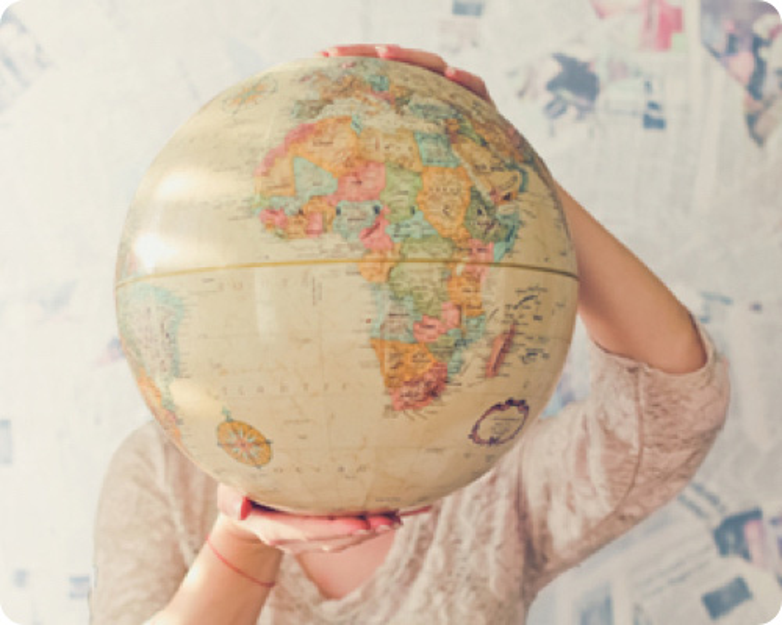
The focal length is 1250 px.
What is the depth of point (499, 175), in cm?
83.8
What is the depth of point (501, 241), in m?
0.826
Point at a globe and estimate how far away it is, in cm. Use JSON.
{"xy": [346, 286], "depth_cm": 79.4}
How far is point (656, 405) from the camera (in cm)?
105.4
